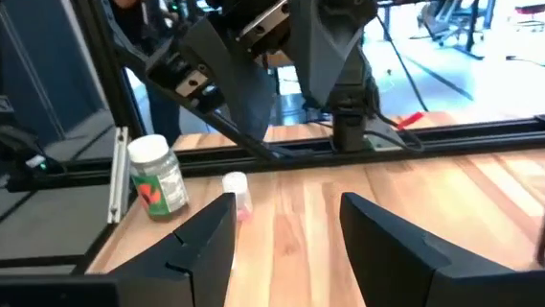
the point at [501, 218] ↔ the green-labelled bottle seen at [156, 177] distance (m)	0.429
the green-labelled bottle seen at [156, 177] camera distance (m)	0.407
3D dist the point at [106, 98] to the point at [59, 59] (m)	3.273
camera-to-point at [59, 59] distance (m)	3.030
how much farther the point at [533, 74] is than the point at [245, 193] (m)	2.547
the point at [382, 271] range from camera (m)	0.079
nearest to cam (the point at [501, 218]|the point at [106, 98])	point at [501, 218]
